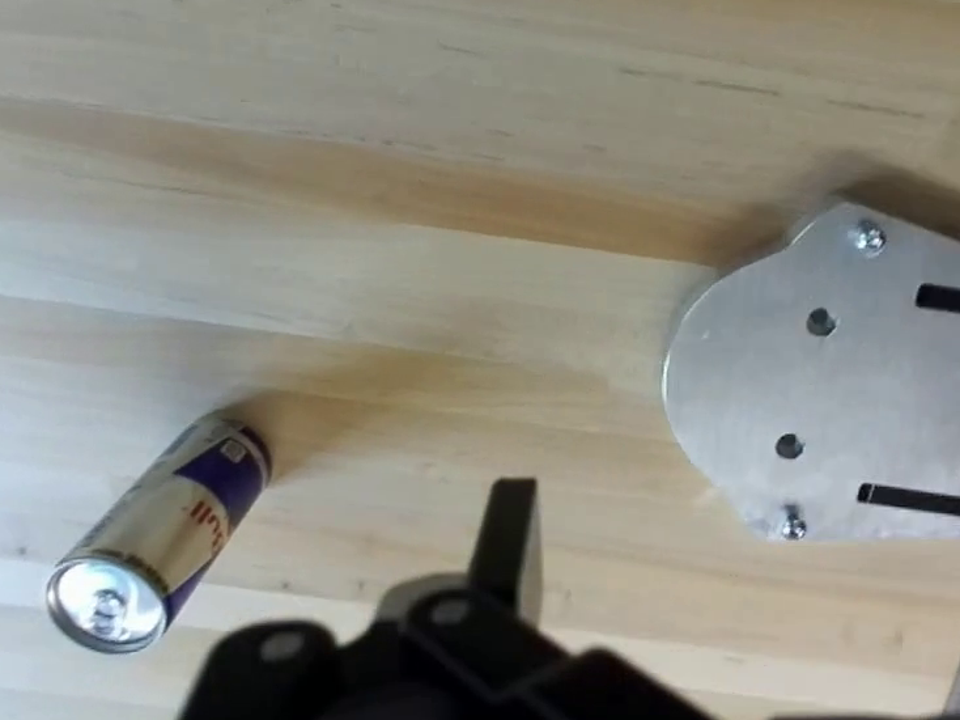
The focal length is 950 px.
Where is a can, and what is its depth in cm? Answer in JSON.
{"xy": [127, 576], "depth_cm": 40.2}
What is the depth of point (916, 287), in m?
0.457
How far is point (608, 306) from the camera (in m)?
0.486
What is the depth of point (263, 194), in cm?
46.5
